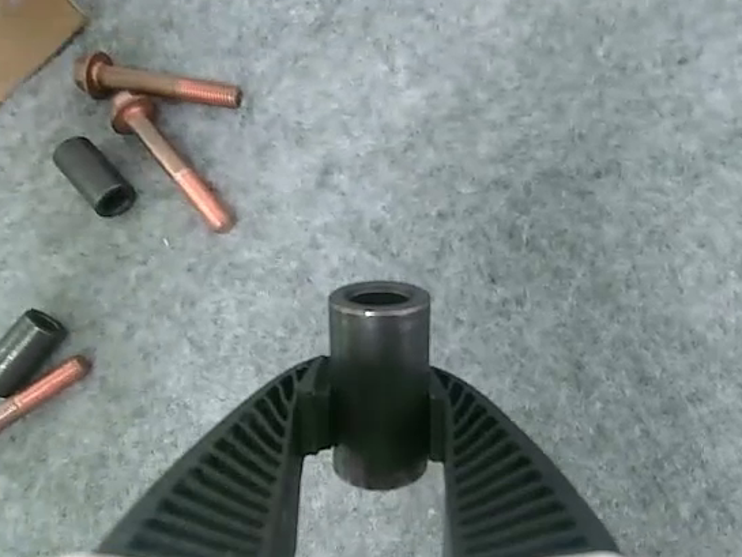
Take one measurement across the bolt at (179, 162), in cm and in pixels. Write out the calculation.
True span ≈ 7.2 cm
Edges: (115, 96), (233, 218)
Span in the image = √((233 - 115)² + (218 - 96)²) = 170 px
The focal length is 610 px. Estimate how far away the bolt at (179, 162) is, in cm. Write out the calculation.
Distance = focal length × true span / span in the image = 610 × 7.2 / 170 = 25.8 cm
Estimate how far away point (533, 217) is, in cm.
23.8
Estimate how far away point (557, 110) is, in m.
0.245
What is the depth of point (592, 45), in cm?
24.8
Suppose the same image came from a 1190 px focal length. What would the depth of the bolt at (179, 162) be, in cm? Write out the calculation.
Distance = focal length × true span / span in the image = 1190 × 7.2 / 170 = 50.4 cm
